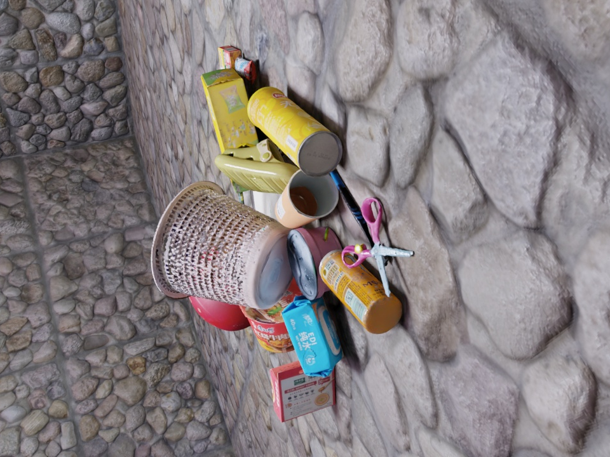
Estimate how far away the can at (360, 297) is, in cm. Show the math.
Edge pixels: (324, 256), (395, 326)
Actual span parallel to the image plane: about 13.8 cm
Span in the image = sqrt((395 - 324)^2 + (326 - 256)^2) = 100 px
Focal length: about 580 px
Distance from the camera = focal length * actual span / span in the image = 580 * 13.8 / 100 = 80.0 cm
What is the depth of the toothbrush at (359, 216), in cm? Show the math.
Edge pixels: (331, 171), (388, 263)
Actual span parallel to the image plane: about 15.0 cm
Span in the image = sqrt((388 - 331)^2 + (263 - 171)^2) = 108 px
Distance from the camera = focal length * actual span / span in the image = 580 * 15.0 / 108 = 80.6 cm
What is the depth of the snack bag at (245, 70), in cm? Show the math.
Edge pixels: (235, 59), (257, 77)
Actual span parallel to the image plane: about 5.3 cm
Span in the image = sqrt((257 - 235)^2 + (77 - 59)^2) = 28 px
Distance from the camera = focal length * actual span / span in the image = 580 * 5.3 / 28 = 109.8 cm
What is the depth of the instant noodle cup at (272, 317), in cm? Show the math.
Edge pixels: (294, 279), (271, 352)
Actual span parallel to the image plane: about 14.7 cm
Span in the image = sqrt((294 - 271)^2 + (352 - 279)^2) = 77 px
Distance from the camera = focal length * actual span / span in the image = 580 * 14.7 / 77 = 110.7 cm
